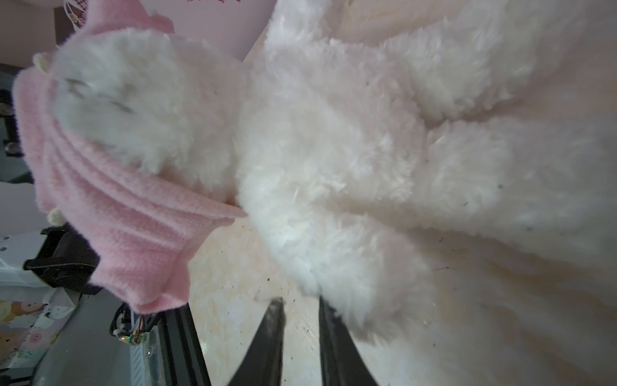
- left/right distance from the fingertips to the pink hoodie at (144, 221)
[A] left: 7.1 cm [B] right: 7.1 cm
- A
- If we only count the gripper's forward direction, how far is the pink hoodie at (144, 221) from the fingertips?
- 2.2 cm
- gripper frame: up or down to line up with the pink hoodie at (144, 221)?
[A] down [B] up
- B
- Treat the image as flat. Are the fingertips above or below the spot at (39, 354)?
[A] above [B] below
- A
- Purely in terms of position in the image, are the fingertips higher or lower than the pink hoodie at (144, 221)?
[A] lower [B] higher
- A
